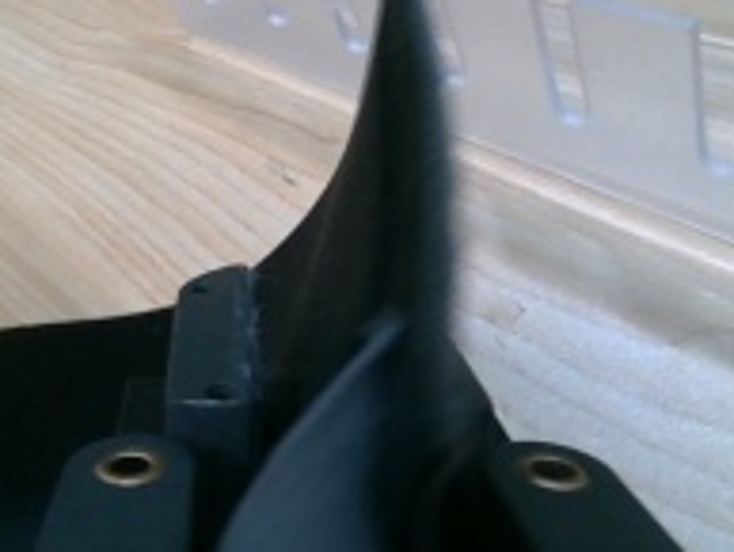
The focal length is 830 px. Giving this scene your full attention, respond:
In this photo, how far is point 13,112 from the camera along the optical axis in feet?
1.17

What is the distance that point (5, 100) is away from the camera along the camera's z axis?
36.5 centimetres

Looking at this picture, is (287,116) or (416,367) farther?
(287,116)

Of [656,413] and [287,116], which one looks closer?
[656,413]

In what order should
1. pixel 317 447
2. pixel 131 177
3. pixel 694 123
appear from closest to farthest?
pixel 317 447 < pixel 694 123 < pixel 131 177

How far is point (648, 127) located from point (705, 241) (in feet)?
0.12

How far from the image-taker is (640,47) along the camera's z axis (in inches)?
7.68

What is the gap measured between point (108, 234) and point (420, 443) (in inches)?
9.35

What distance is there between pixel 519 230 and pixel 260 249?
80mm

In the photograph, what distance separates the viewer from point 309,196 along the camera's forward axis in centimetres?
27.8

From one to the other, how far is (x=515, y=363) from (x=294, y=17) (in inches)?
5.52

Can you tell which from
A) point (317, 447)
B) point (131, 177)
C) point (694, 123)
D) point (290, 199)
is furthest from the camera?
point (131, 177)

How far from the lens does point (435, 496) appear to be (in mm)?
79

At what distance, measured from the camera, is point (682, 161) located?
215mm

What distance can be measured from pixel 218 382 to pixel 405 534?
0.077 ft

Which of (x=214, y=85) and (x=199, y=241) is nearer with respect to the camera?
(x=199, y=241)

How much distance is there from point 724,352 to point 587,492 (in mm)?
152

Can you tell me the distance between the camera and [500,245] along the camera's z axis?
247mm

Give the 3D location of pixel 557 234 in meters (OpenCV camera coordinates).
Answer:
(0.052, -0.011, 0.244)

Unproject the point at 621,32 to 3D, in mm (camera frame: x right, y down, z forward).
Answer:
(54, -53, 195)

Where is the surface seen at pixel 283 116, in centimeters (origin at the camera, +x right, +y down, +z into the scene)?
(-3.2, -5.8, 30.5)

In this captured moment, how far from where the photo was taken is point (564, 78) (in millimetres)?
219

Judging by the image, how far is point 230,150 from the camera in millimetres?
302
